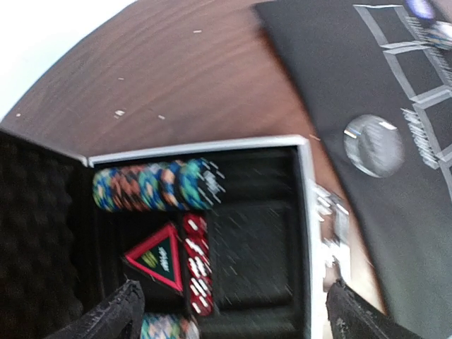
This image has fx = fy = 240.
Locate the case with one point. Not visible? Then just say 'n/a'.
(205, 145)

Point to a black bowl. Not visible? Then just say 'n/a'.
n/a

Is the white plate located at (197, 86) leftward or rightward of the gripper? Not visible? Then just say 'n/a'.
n/a

